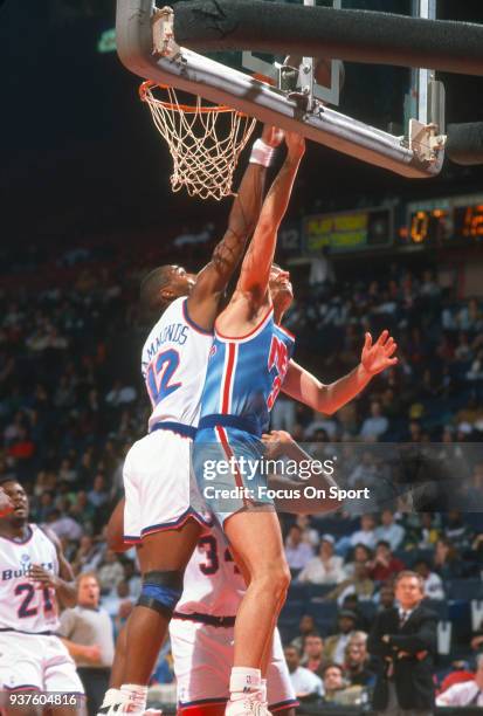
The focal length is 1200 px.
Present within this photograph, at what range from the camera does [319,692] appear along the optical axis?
10078 mm

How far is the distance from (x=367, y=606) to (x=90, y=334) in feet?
38.9

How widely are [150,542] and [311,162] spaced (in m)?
17.4

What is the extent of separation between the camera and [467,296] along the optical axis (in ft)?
65.3

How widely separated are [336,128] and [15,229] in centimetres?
2394

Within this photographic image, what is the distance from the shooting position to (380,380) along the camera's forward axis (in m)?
17.0

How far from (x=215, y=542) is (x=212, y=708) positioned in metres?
0.75

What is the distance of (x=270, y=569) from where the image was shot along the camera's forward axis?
4.63m

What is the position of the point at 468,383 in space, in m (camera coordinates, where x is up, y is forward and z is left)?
(-0.34, 16.33, -3.09)

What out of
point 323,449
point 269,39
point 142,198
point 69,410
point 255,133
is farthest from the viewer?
point 142,198

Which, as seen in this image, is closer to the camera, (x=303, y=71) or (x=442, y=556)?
(x=303, y=71)

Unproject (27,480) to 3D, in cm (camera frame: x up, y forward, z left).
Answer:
(-194, 1906, 340)

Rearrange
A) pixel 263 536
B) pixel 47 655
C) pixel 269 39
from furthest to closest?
pixel 47 655, pixel 263 536, pixel 269 39

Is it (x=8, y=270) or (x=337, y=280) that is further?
(x=8, y=270)

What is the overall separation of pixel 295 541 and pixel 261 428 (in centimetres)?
756

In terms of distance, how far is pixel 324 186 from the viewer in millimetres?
22281

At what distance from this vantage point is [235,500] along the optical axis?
4828 mm

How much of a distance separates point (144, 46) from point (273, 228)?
4.03 feet

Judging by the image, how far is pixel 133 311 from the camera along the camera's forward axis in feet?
71.6

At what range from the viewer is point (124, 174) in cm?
2483

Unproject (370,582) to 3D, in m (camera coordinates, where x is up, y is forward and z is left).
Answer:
(-2.12, 11.38, -1.22)

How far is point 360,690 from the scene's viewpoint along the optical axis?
9875mm

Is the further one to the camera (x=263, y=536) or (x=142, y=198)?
(x=142, y=198)
